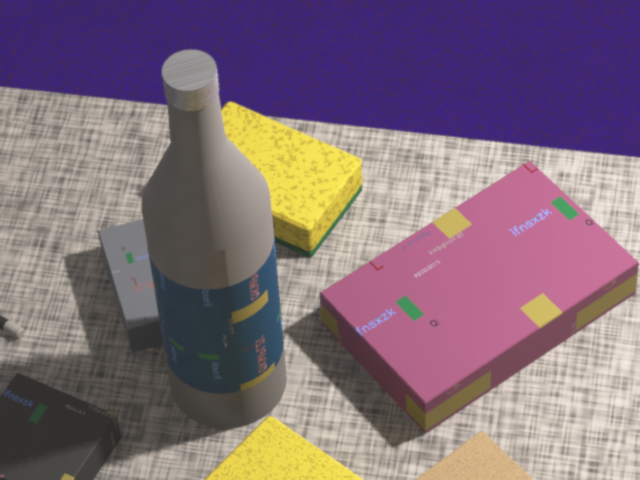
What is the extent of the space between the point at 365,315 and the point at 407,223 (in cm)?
11.2

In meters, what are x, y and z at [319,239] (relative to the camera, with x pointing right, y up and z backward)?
(0.000, 0.000, -1.580)

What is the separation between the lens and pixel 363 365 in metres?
1.522

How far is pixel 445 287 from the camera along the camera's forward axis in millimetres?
1518

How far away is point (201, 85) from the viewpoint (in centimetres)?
127.9

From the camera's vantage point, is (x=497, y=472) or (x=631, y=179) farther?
(x=631, y=179)

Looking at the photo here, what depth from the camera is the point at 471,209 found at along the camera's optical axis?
5.107ft

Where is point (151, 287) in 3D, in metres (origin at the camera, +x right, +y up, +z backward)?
(-0.110, -0.031, -1.538)

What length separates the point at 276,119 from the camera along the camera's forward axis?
1.658 m

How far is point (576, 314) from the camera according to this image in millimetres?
1517

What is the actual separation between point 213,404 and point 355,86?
1.468 m

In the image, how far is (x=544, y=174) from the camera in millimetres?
1573

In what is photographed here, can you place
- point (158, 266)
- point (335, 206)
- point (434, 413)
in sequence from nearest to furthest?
point (158, 266), point (434, 413), point (335, 206)

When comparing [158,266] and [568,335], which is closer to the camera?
[158,266]

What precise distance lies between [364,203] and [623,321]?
19.8 cm

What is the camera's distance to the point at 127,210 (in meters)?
1.614

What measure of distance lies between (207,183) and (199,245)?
0.133 feet
